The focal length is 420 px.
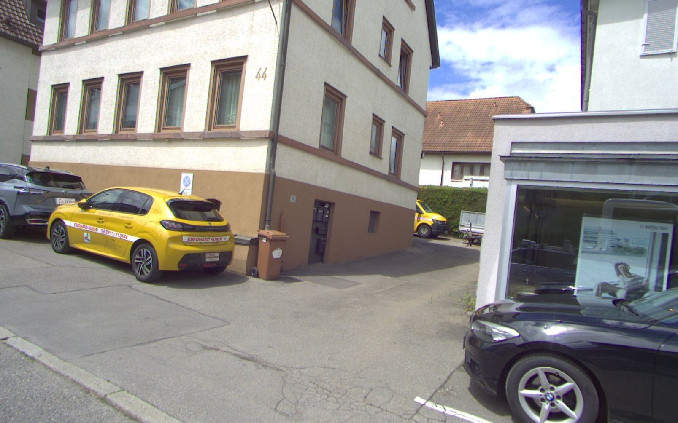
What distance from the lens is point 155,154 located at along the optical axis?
10340mm

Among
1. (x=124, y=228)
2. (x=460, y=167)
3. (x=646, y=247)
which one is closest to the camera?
(x=646, y=247)

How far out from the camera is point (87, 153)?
11833 mm

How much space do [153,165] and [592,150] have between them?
9.31m

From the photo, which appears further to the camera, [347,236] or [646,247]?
[347,236]

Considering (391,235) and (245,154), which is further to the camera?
(391,235)

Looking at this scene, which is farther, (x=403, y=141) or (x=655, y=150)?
(x=403, y=141)

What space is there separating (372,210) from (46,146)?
34.8ft

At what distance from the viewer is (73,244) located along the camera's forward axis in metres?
7.54

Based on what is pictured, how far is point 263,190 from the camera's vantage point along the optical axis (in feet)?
27.8

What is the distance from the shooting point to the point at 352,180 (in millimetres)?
11677

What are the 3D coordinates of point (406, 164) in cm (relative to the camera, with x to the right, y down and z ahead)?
(243, -160, 1511)

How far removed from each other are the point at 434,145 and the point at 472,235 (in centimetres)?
1107

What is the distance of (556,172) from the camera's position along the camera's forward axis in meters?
5.27

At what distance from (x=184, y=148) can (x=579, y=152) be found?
8.04 metres

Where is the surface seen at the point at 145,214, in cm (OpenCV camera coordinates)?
(-332, 5, 703)

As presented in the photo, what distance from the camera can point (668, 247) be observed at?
195 inches

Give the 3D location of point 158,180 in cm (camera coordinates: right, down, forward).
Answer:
(-447, -73, 1015)

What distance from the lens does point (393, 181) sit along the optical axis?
550 inches

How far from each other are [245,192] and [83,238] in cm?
308

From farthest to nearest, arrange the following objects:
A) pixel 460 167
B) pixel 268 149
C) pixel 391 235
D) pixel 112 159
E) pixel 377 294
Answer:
pixel 460 167, pixel 391 235, pixel 112 159, pixel 268 149, pixel 377 294

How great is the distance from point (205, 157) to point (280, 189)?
2004mm

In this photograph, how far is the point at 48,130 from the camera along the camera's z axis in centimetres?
1314
